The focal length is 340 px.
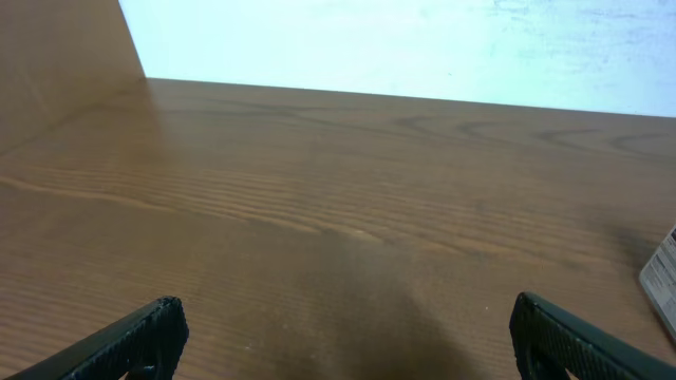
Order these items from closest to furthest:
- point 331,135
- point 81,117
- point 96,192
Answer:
point 96,192 < point 331,135 < point 81,117

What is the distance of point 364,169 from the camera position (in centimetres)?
42.1

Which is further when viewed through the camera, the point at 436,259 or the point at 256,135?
the point at 256,135

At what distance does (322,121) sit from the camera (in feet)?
1.704

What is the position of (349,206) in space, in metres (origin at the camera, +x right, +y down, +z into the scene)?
(0.009, 0.017, 0.367)

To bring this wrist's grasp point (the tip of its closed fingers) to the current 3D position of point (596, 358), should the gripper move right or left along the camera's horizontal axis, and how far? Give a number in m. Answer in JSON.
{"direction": "right", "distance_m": 0.049}

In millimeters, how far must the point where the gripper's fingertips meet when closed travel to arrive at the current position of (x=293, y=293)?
197

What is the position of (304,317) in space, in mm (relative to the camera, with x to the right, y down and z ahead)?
(-28, 98, 265)

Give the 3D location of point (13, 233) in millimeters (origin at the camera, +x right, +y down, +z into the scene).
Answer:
(-328, 43, 340)

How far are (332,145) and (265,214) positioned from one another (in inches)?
6.02

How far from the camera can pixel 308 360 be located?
0.238 m

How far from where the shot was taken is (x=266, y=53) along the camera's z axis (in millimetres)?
582

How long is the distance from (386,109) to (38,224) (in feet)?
1.523

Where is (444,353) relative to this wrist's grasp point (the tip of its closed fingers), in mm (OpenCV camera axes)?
(74, 81, 146)

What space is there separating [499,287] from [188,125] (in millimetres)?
468

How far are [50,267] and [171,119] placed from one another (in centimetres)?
29.2

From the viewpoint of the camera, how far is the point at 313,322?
262 millimetres

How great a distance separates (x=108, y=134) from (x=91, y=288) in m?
0.301

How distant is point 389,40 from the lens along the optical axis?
0.528m

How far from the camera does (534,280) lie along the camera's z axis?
29.0 cm

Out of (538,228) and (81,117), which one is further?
(81,117)

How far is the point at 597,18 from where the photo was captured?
458 millimetres

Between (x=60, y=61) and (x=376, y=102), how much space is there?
0.492 meters

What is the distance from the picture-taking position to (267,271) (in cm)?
29.9

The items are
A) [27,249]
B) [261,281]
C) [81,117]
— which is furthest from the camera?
[81,117]

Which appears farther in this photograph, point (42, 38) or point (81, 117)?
point (81, 117)

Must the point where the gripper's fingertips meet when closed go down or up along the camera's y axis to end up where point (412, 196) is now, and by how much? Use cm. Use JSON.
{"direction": "up", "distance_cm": 2.7}
